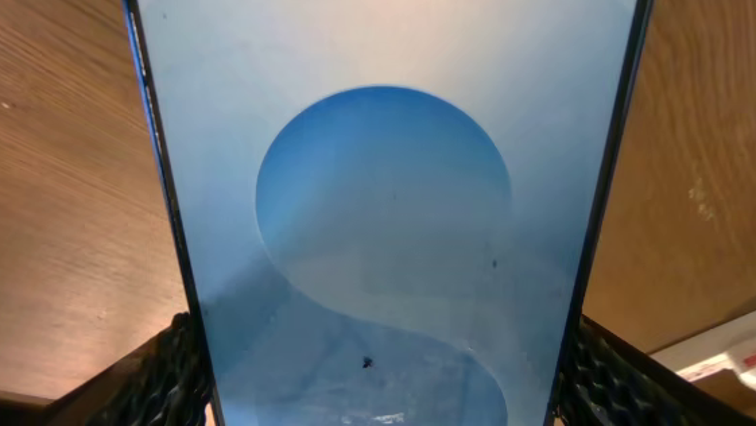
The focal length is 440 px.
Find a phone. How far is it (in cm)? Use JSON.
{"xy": [384, 77], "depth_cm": 6.9}
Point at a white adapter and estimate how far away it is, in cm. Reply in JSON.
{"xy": [744, 345], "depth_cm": 42.3}
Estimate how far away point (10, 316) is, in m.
0.27
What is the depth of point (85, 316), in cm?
27.8
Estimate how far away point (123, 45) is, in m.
0.17
